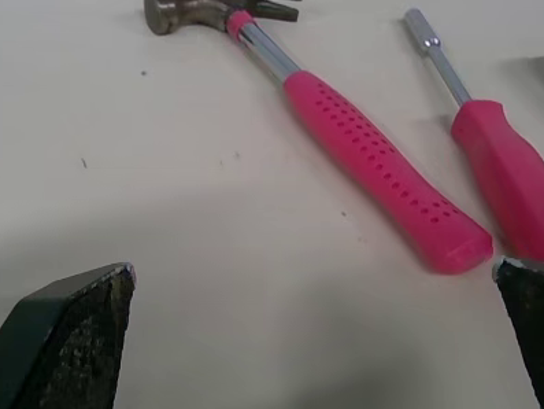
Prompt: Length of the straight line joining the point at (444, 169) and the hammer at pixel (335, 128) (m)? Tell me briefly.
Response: Approximately 0.043 metres.

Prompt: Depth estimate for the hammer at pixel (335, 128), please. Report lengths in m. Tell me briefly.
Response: I'd say 0.182 metres.

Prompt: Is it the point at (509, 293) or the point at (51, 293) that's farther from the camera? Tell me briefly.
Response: It would be the point at (509, 293).

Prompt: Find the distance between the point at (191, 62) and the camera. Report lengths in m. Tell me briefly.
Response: Its depth is about 0.213 metres.

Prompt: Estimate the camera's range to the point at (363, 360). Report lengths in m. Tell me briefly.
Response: Depth: 0.132 metres.

